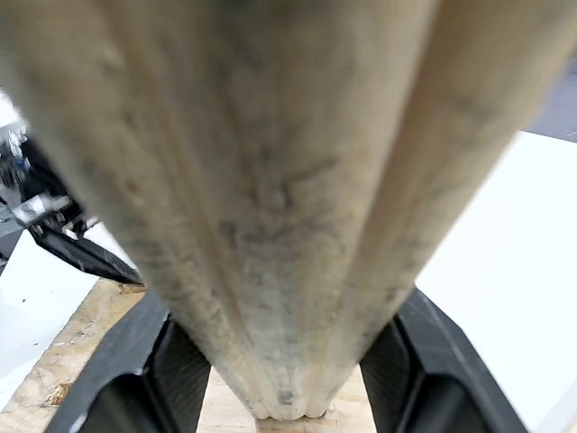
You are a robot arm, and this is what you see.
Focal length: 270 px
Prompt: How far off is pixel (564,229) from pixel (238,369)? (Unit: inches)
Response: 10.1 inches

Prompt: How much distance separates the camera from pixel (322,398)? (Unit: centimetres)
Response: 9.4 centimetres

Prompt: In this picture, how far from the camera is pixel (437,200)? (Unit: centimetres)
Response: 4.1 centimetres

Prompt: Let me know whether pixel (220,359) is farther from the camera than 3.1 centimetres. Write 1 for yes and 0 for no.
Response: 1

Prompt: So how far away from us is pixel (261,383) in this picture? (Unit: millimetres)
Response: 82 millimetres

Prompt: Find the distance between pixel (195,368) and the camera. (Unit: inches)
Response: 2.6 inches

